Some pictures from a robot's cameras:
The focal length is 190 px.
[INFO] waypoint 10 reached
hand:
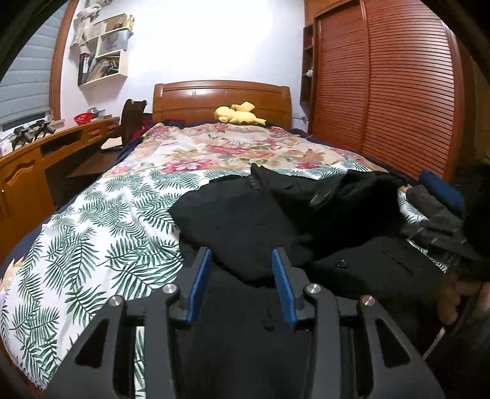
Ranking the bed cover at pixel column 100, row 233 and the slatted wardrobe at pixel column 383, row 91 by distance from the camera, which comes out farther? That's the slatted wardrobe.
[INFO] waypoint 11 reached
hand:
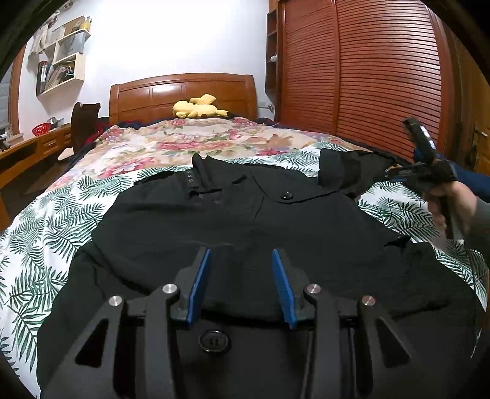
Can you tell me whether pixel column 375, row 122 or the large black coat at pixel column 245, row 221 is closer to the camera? the large black coat at pixel column 245, row 221
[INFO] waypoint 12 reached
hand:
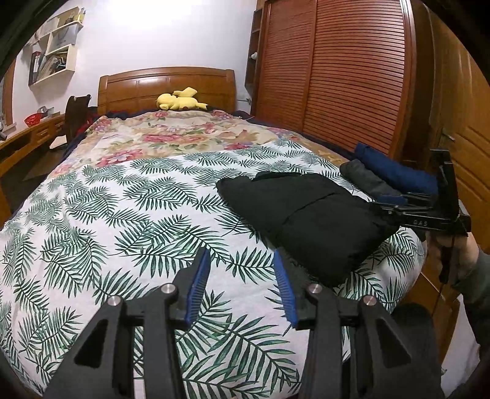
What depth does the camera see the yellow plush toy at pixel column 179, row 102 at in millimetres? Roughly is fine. Approximately 1478 millimeters.
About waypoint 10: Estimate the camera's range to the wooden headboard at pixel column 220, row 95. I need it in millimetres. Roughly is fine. It's about 1678 millimeters away.
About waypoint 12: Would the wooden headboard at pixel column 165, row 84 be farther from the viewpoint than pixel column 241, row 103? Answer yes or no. no
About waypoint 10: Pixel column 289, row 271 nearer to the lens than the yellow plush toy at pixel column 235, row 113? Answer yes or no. yes
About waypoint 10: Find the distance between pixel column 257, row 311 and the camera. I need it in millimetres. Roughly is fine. The depth is 193 millimeters.
